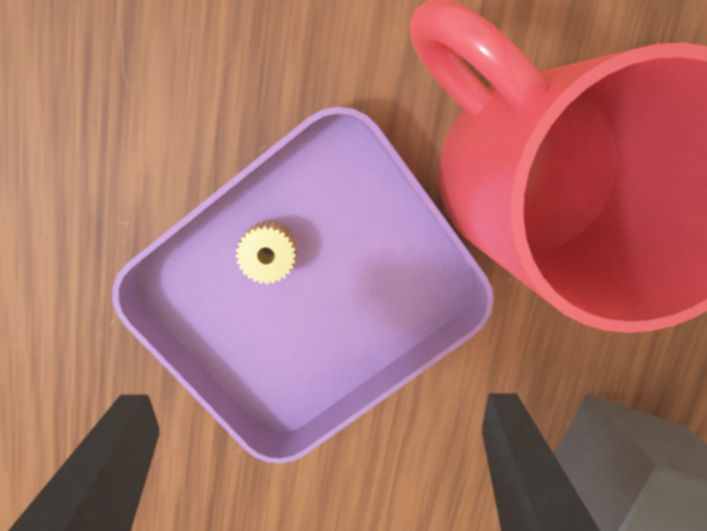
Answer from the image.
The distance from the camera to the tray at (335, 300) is 8.1 in.
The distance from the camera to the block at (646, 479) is 7.2 in.
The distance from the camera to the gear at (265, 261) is 7.4 in.
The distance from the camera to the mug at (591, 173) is 7.8 in.
